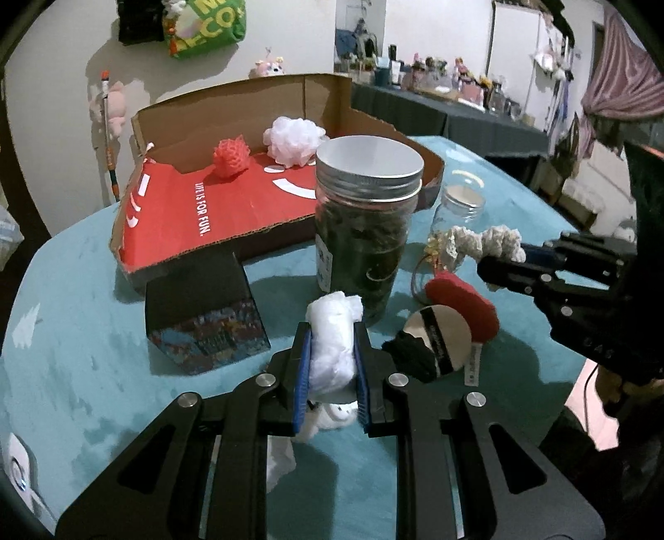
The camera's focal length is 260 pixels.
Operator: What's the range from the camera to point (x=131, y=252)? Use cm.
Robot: About 19.3 centimeters from the camera.
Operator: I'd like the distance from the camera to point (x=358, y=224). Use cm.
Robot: I'd say 12.3 centimeters.
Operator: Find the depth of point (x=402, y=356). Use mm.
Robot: Roughly 144 millimeters from the viewpoint.
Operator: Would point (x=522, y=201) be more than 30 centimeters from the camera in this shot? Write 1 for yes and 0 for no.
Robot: 1
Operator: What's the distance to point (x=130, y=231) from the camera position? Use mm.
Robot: 206 millimeters.
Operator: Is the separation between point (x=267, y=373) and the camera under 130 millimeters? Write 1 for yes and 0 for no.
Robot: 1
